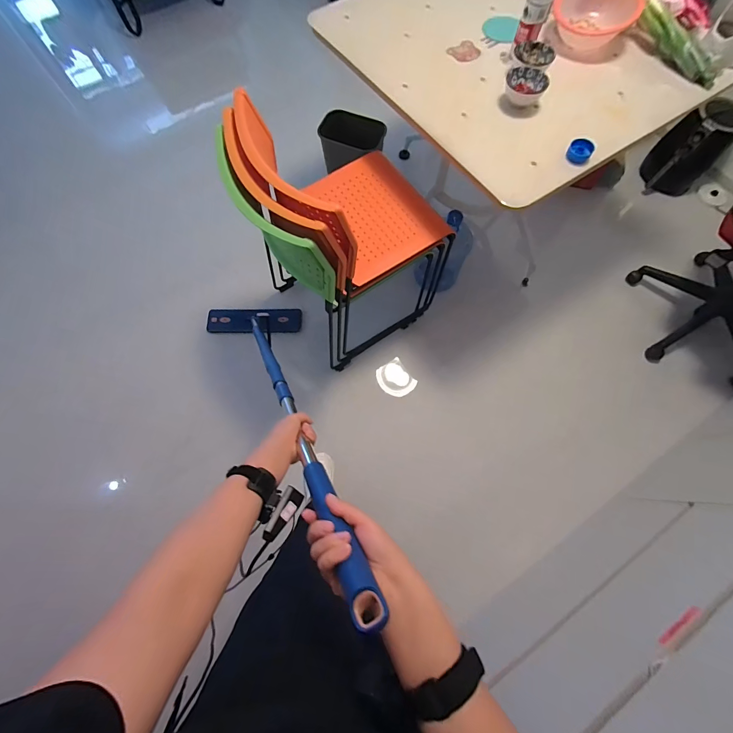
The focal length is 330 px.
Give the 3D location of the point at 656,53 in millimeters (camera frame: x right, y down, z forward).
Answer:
(821, -886, 983)

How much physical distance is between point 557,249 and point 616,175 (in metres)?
0.435

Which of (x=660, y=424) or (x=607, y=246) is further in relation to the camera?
(x=607, y=246)

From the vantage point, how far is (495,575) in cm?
126.6

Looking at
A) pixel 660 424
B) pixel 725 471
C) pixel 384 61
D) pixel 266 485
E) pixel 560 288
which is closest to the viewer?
pixel 266 485

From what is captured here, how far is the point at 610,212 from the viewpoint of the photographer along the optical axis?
186.2cm

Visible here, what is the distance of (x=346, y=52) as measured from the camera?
3.318ft

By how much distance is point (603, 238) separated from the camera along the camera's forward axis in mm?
1918

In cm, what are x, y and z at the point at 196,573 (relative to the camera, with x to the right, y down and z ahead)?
(-16.5, 20.0, 31.6)

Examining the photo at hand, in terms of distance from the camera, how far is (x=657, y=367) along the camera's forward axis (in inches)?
64.65

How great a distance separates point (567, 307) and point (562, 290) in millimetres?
148

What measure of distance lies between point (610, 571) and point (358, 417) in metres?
1.018

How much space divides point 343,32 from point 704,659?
1.748 metres

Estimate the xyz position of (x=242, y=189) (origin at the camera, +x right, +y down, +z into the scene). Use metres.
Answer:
(-0.287, -0.404, 0.773)

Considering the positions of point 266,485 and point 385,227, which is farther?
point 385,227

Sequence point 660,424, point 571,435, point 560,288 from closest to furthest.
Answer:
point 660,424 → point 571,435 → point 560,288

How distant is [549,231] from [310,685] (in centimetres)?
233.4

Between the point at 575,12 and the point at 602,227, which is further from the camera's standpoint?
the point at 602,227

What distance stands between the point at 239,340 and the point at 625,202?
82.54 inches

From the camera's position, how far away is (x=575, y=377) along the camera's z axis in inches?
77.46

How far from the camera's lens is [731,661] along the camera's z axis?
568 mm

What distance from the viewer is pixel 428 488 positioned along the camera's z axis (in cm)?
152.0

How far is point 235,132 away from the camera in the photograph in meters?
0.782
